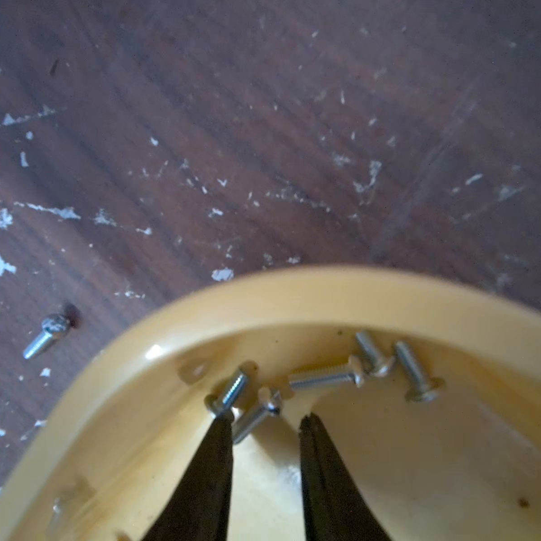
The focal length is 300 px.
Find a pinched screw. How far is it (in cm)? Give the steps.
Pixel: (349, 373)
Edges: (289, 375), (364, 370)
Size in pixels = √((364 - 289)² + (375 - 370)²) = 75 px
Real size ≈ 2.3 cm
Depth = focal length · real size / size in pixels = 300 · 2.3 / 75 = 9.2 cm
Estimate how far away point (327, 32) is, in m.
0.092
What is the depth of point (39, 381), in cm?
12.5
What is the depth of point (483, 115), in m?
0.085
